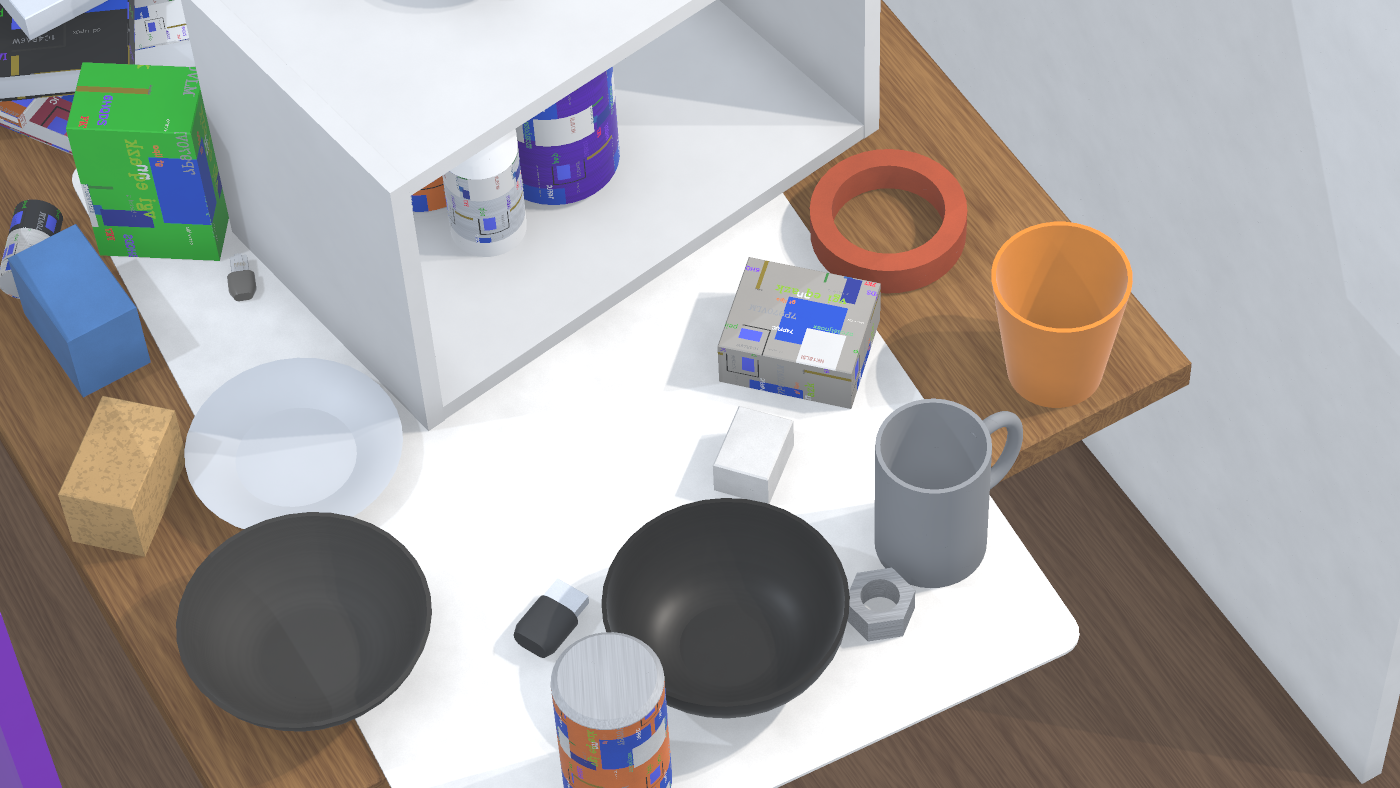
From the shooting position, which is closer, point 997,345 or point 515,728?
point 515,728

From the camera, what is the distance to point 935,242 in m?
2.39

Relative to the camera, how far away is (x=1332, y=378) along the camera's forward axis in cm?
273.1

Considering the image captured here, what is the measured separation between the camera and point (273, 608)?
2.26 meters

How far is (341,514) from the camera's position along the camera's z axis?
2286 millimetres

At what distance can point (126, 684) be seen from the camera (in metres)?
3.12

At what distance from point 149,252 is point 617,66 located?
34.9 cm

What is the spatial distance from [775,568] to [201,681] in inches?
14.23

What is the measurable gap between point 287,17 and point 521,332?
10.80 inches

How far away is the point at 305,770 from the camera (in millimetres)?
2197

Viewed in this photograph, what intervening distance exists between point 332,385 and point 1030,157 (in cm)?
90.1

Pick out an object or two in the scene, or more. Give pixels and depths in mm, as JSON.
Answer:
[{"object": "cup", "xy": [1059, 297], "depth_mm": 2348}, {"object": "bowl", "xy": [304, 621], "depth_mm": 2253}]

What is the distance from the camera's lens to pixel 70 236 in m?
2.37

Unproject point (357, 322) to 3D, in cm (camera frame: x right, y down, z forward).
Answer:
(-22.2, -4.6, 233.5)

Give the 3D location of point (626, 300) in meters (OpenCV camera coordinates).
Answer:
(-0.049, -0.062, 2.400)

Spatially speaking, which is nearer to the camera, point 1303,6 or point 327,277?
point 327,277

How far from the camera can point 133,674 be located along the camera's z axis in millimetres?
3125

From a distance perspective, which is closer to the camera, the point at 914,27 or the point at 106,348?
the point at 106,348
